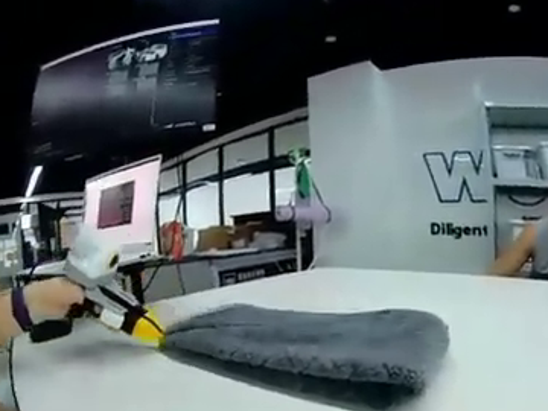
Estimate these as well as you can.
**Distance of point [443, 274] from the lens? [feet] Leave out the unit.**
3.1

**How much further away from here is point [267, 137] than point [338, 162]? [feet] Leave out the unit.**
4.5

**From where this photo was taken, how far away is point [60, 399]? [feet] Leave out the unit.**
0.9

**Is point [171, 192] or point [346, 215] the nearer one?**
point [346, 215]

